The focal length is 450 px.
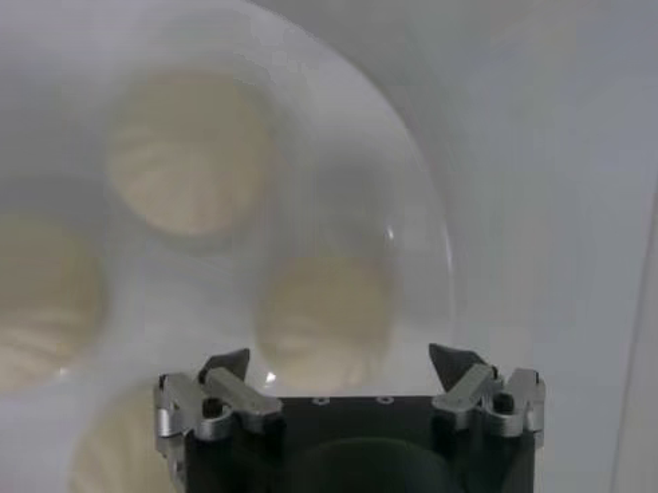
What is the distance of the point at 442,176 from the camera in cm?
28.0

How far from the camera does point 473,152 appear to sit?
0.286 m

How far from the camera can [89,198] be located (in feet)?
0.706

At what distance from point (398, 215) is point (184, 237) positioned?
0.403 ft

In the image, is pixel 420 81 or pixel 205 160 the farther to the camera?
pixel 420 81

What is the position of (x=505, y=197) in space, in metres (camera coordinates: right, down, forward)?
(0.118, -0.032, 0.297)

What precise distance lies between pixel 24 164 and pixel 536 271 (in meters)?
0.310

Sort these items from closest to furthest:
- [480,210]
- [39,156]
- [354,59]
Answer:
[39,156] → [354,59] → [480,210]

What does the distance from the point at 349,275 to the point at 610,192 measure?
21.3 cm

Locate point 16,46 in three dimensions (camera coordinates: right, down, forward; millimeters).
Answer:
(-143, -91, 200)

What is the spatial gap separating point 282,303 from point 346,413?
103 mm

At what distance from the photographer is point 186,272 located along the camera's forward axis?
0.762 feet

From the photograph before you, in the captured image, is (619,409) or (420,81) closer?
(420,81)

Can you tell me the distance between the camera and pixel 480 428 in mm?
150

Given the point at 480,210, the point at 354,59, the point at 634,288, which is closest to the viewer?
the point at 354,59

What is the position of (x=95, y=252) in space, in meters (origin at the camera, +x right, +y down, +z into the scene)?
(-0.116, 0.003, 0.218)

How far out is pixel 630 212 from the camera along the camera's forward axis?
0.334 metres

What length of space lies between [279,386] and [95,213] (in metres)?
0.134

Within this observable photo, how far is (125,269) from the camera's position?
0.731ft

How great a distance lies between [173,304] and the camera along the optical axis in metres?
0.231

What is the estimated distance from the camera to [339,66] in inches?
9.69

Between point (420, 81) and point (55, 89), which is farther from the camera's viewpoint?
point (420, 81)

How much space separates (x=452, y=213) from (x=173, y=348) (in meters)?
0.184
